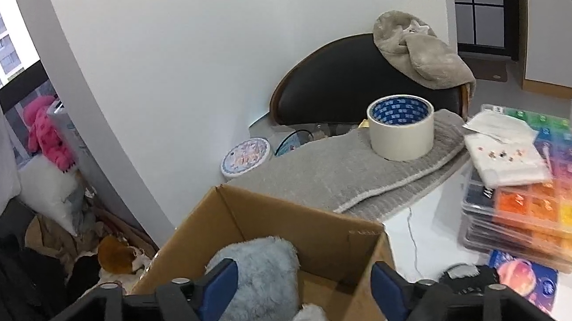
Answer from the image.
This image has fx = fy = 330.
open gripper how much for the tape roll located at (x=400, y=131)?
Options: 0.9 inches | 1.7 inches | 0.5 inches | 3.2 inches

3.2 inches

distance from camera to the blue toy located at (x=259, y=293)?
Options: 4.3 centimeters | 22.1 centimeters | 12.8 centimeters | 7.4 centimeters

22.1 centimeters

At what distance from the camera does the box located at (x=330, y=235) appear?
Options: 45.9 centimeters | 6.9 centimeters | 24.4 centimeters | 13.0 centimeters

24.4 centimeters

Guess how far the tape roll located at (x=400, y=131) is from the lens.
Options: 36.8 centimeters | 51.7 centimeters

36.8 centimeters

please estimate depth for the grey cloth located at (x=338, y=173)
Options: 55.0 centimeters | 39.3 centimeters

39.3 centimeters

